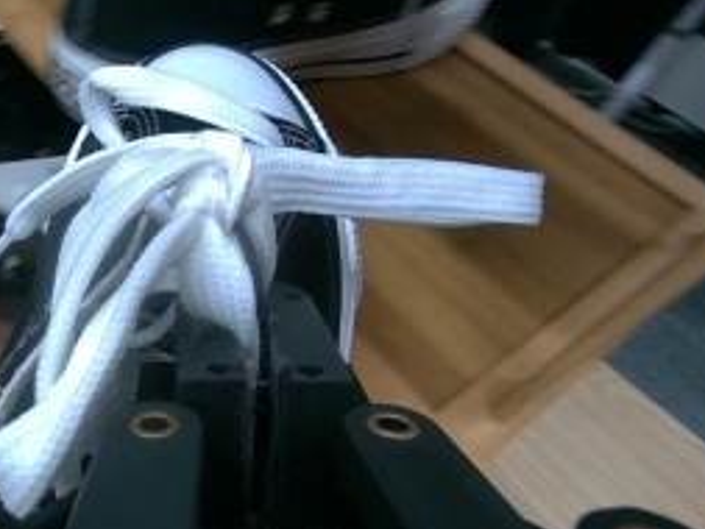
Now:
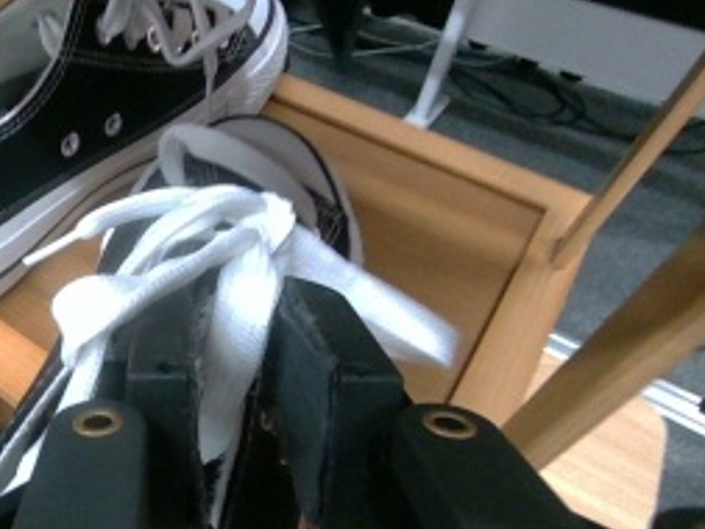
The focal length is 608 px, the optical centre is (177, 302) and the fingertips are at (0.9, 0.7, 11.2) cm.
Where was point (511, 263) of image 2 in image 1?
[640, 240]
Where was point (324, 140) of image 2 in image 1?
[491, 95]
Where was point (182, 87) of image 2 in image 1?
[383, 0]
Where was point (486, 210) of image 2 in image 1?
[633, 195]
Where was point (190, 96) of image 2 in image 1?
[388, 12]
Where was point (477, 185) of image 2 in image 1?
[633, 174]
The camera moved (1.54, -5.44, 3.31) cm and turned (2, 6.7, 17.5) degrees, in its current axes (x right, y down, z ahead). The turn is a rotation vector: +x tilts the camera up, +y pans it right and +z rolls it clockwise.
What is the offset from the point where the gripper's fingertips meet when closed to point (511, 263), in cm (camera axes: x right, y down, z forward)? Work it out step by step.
Match in image 1: (640, 240)
Lens distortion: small
With the camera's turn undone = (640, 240) rotated by (-2, -6.7, -17.5) degrees = (502, 150)
Parallax in y = 150 - 263 = -113 px
Pixels from centre = 150 - 302 = -152 px
Depth = (focal length * move down - pixels from centre * move ahead) / parallax = (608 * (-5.44) - (-152) * 3.31) / (-113) = (-3307.52 - (-503.12)) / (-113) = -2804.4 / (-113) = 24.8 cm
Right of the camera = (x - centre x) * depth / focal length = (511 - 177) * 24.8 / 608 = 13.6 cm
Down from the camera = (y - centre y) * depth / focal length = (263 - 302) * 24.8 / 608 = -1.6 cm
From the fingertips = (right, down, depth) - fingertips = (13.6, -1.6, 24.8) - (0.9, 0.7, 11.2) = (12.7, -2.3, 13.6) cm
Would closing now pinch that exact spot? no
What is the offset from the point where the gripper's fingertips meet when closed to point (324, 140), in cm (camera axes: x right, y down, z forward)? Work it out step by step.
Match in image 1: (491, 95)
Lens distortion: small
With the camera's turn undone = (491, 95) rotated by (-2, -6.7, -17.5) degrees = (336, 57)
Parallax in y = 57 - 140 = -83 px
Pixels from centre = 57 - 302 = -245 px
Depth = (focal length * move down - pixels from centre * move ahead) / parallax = (608 * (-5.44) - (-245) * 3.31) / (-83) = (-3307.52 - (-810.95)) / (-83) = -2496.57 / (-83) = 30.1 cm
Right of the camera = (x - centre x) * depth / focal length = (324 - 177) * 30.1 / 608 = 7.3 cm
Down from the camera = (y - centre y) * depth / focal length = (140 - 302) * 30.1 / 608 = -8.0 cm
From the fingertips = (right, down, depth) - fingertips = (7.3, -8.0, 30.1) - (0.9, 0.7, 11.2) = (6.4, -8.7, 18.9) cm
Would closing now pinch that exact spot? no
